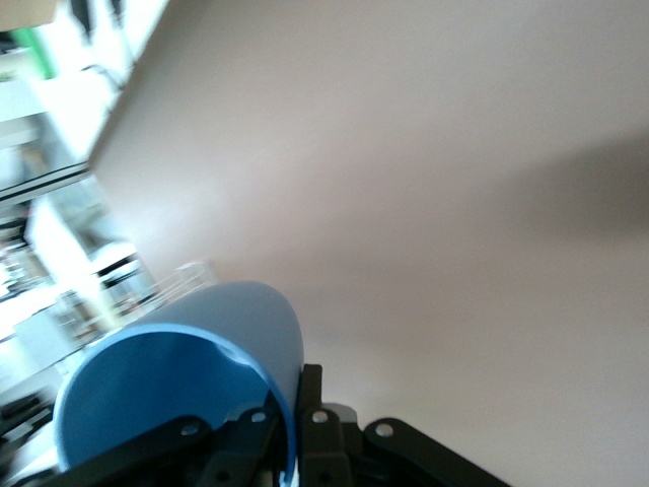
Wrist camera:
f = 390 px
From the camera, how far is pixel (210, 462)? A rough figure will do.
9 cm

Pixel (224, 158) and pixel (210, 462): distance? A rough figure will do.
62 cm

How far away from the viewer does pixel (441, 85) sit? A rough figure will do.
35 cm

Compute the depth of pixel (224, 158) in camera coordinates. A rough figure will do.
66 cm

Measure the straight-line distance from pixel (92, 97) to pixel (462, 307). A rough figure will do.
97 cm

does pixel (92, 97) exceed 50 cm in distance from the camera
yep

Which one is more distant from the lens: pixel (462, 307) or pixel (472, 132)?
pixel (462, 307)

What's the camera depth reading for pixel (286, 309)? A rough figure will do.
19 cm

